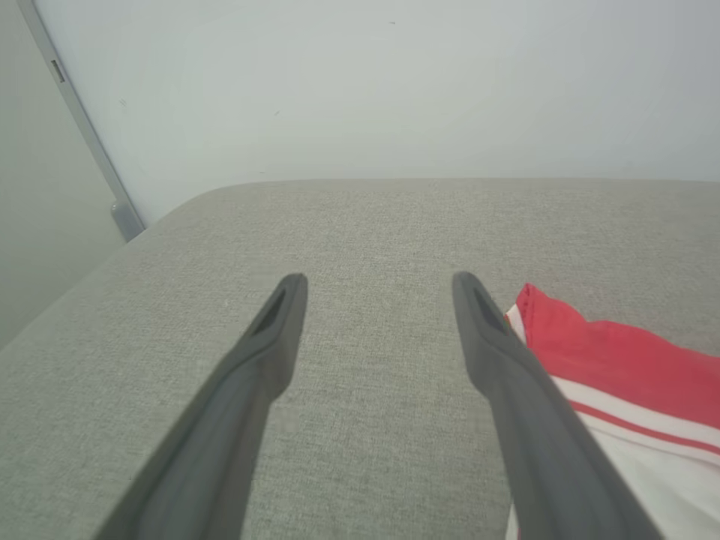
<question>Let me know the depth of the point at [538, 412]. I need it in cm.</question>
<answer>About 6.3 centimeters</answer>
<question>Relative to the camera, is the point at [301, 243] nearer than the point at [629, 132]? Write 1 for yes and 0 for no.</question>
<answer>1</answer>
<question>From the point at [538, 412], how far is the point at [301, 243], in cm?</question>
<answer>About 30.3 centimeters</answer>
